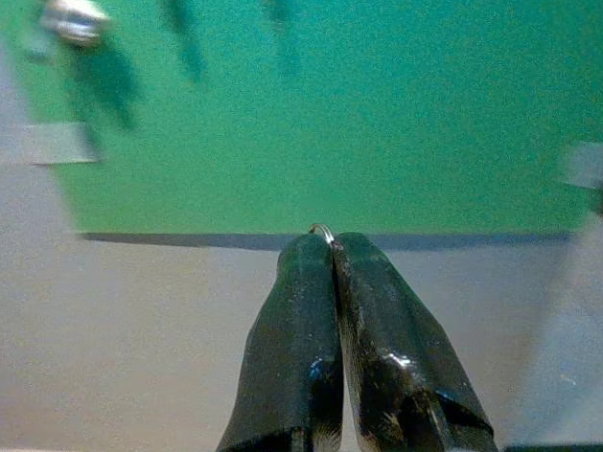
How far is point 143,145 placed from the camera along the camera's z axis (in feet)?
1.366

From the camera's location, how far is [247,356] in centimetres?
6.3

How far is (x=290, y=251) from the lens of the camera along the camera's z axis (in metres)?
0.087

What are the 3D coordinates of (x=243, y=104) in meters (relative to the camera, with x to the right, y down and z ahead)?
(-0.058, -0.120, 0.380)

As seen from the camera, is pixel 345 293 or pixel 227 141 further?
pixel 227 141

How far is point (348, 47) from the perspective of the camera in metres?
0.342

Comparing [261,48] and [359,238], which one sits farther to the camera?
[261,48]

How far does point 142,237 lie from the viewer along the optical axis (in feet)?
1.589

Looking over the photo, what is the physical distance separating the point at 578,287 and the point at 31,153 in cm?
63.7

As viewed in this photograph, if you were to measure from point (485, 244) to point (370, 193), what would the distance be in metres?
0.136

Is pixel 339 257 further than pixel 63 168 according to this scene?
No

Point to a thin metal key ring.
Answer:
(321, 229)

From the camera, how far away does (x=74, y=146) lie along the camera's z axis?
16.99 inches

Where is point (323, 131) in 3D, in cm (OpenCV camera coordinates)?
(2.2, -9.3, 38.1)

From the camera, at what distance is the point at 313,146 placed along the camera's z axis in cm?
39.0

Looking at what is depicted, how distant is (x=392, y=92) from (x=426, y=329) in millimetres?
328

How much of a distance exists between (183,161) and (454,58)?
0.936 ft

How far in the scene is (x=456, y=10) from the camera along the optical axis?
317 mm
